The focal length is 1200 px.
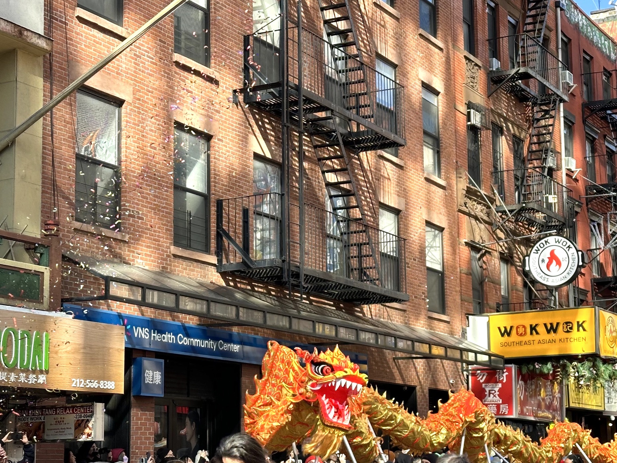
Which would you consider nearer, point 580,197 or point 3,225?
point 3,225

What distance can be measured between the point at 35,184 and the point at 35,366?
2722 millimetres

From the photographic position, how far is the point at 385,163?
25192mm

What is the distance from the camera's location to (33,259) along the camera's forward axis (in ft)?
49.1

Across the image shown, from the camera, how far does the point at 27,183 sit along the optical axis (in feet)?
51.4

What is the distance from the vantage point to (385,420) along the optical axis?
46.0 feet

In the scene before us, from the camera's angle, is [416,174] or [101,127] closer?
[101,127]

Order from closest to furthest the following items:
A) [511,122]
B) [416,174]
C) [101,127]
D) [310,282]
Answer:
[101,127], [310,282], [416,174], [511,122]

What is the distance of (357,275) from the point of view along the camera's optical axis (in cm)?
2308

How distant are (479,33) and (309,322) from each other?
13.8m

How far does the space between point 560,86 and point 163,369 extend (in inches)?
807

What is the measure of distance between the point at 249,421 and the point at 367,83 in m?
12.2

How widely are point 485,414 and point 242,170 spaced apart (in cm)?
681

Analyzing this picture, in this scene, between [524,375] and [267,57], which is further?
[524,375]

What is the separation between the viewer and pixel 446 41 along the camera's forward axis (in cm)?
2901

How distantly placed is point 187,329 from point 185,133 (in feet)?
10.6

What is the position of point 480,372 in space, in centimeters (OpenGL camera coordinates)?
(405, -332, -2814)

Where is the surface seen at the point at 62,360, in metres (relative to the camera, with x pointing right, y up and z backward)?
(-3.01, -1.57, -14.76)

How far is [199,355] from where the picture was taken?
18466mm

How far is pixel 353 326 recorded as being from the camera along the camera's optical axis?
65.4 feet

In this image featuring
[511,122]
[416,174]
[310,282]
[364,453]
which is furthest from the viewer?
[511,122]

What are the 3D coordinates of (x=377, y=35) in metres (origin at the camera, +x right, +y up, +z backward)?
(1.45, 4.14, -25.34)

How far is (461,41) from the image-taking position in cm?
2983
